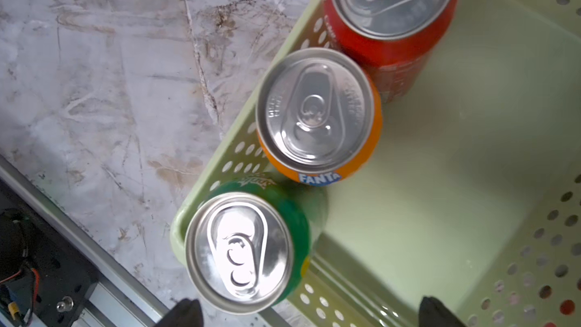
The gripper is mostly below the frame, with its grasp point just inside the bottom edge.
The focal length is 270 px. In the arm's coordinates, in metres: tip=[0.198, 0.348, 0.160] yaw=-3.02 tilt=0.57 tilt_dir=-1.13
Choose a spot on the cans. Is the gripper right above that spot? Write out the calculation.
Cans: at (316, 112)
Going straight down, the gripper lands at: (344, 233)
Offset right in the image ≈ -0.003 m
Offset up in the image ≈ 0.072 m
Image right, in the arm's axes = (cos(yaw), sin(yaw)) = (cos(-3.02), sin(-3.02)) = (-0.993, -0.121)
Image up, in the arm's axes = (-sin(yaw), cos(yaw)) = (0.121, -0.993)
Move = offset right × image right + offset up × image up = -0.003 × (-0.993, -0.121) + 0.072 × (0.121, -0.993) = (0.012, -0.071) m
Goal = tip + move = (0.198, 0.348) + (0.012, -0.071) = (0.210, 0.277) m
Distance to move = √(0.012² + (-0.071)²) = 0.072 m
Lined up (within 0.02 m)? 0.072 ≥ 0.02, so no
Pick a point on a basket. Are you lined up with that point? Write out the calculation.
Basket: at (558, 209)
Going straight down, the gripper lands at: (344, 233)
Offset right in the image ≈ 0.148 m
Offset up in the image ≈ 0.024 m
Image right, in the arm's axes = (cos(yaw), sin(yaw)) = (cos(-3.02), sin(-3.02)) = (-0.993, -0.121)
Image up, in the arm's axes = (-sin(yaw), cos(yaw)) = (0.121, -0.993)
Move = offset right × image right + offset up × image up = 0.148 × (-0.993, -0.121) + 0.024 × (0.121, -0.993) = (-0.144, -0.042) m
Goal = tip + move = (0.198, 0.348) + (-0.144, -0.042) = (0.054, 0.306) m
Distance to move = √((-0.144)² + (-0.042)²) = 0.150 m
Lined up (within 0.02 m)? 0.150 ≥ 0.02, so no
